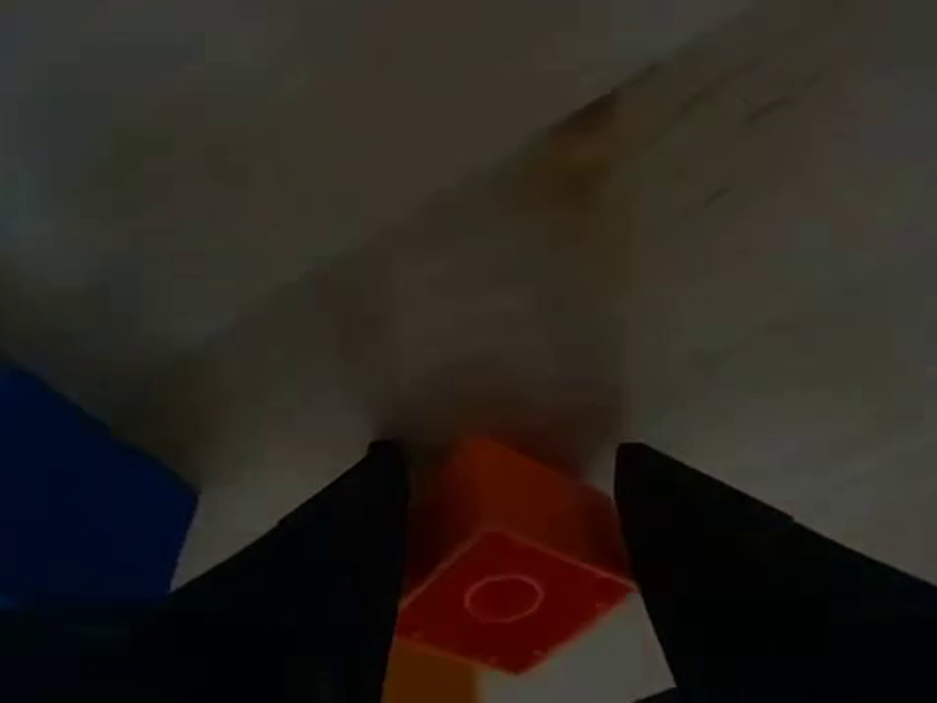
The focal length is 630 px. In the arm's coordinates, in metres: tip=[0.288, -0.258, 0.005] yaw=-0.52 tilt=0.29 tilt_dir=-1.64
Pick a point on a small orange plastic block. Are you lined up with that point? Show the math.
Small orange plastic block: at (510, 584)
Spot straight below the gripper: (517, 467)
Offset right in the image ≈ -0.004 m
Offset up in the image ≈ -0.007 m
Image right, in the arm's axes = (cos(yaw), sin(yaw)) = (cos(-0.52), sin(-0.52)) = (0.868, -0.497)
Image up, in the arm's axes = (-sin(yaw), cos(yaw)) = (0.497, 0.868)
Move = offset right × image right + offset up × image up = -0.004 × (0.868, -0.497) + (-0.007) × (0.497, 0.868) = (-0.007, -0.004) m
New position = tip + move = (0.288, -0.258) + (-0.007, -0.004) = (0.281, -0.262) m
Length of the move = √((-0.007)² + (-0.004)²) = 0.008 m
Lined up (within 0.02 m)? 0.008 < 0.02, so yes
